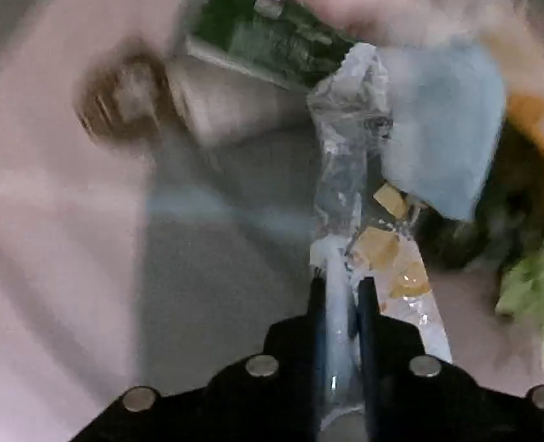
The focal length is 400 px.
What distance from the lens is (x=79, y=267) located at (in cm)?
17.8

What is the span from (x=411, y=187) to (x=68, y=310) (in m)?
0.16

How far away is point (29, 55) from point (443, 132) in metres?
0.27

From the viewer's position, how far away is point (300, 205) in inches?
8.55

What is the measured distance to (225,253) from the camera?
19.6cm

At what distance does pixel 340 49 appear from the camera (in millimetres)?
183

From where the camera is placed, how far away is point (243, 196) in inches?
8.38

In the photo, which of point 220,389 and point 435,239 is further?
point 435,239

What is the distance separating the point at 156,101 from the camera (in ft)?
0.75

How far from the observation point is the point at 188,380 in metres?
0.17

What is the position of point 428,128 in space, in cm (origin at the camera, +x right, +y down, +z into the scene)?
(5.8, -3.4, 13.7)

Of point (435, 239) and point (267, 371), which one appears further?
point (435, 239)

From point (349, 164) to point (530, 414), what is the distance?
4.12 inches

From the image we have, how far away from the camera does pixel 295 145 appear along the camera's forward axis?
235 millimetres

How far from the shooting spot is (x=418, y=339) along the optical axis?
3.46 inches

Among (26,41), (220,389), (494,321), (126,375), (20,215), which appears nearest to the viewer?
(220,389)

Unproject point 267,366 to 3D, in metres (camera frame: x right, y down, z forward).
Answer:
(-0.002, 0.031, 0.082)

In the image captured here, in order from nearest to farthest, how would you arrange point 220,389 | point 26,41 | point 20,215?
point 220,389 → point 20,215 → point 26,41

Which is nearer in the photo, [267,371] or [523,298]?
[267,371]

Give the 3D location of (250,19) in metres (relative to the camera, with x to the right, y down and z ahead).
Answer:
(-0.013, -0.096, 0.175)

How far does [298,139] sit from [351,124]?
93mm

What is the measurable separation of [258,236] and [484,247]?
119mm

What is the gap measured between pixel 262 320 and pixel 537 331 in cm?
17.4
